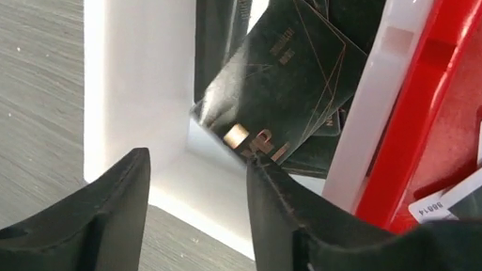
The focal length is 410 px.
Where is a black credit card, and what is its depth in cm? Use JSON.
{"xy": [287, 79], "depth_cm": 19.2}
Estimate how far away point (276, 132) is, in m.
0.205
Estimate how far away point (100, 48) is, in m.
0.167
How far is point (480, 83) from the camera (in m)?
0.160
